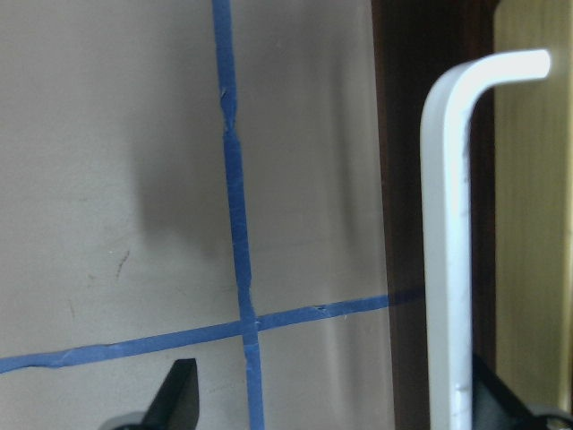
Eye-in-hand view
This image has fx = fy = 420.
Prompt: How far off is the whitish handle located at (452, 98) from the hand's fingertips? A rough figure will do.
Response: It's 4in.

